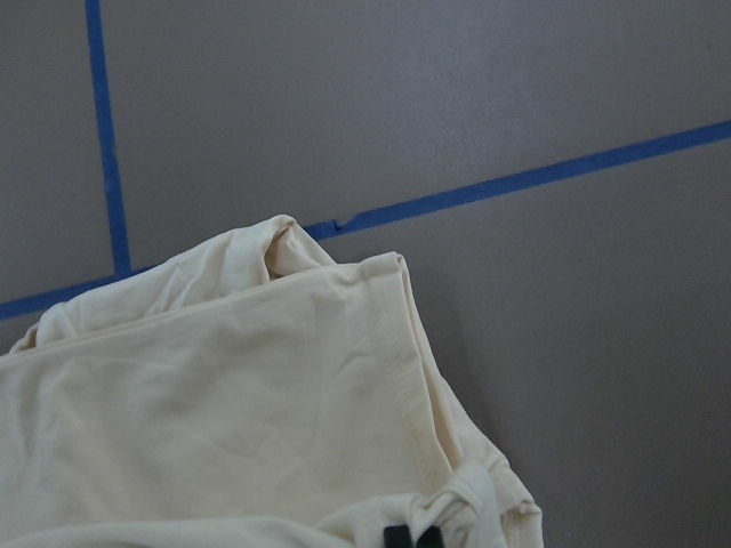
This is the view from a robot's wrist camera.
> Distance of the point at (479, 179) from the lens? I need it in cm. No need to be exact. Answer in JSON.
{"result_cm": 30}
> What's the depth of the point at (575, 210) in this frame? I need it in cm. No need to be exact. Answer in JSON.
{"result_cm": 29}
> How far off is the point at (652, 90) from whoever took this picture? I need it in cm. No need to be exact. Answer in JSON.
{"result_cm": 30}
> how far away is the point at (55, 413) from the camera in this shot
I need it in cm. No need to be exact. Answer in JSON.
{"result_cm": 26}
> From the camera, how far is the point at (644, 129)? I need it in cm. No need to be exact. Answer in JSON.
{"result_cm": 30}
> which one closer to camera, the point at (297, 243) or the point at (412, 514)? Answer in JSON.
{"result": "point at (412, 514)"}
